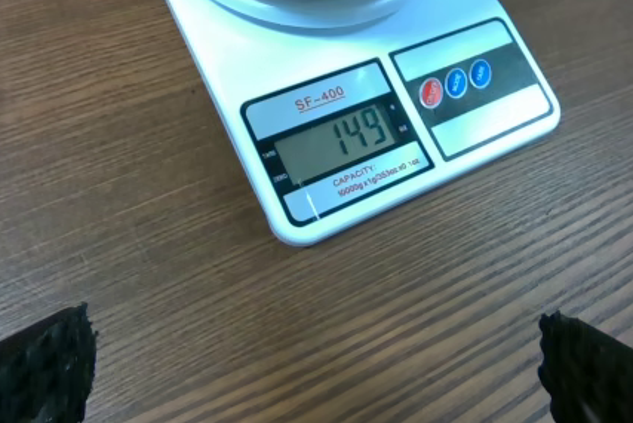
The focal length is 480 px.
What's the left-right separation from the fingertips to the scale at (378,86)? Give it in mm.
Roughly 22 mm to the right.
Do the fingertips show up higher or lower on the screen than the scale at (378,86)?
The fingertips are lower in the image.
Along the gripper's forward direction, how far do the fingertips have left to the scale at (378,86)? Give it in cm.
Looks like 13.5 cm.
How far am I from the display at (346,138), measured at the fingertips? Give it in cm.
11.6 cm.
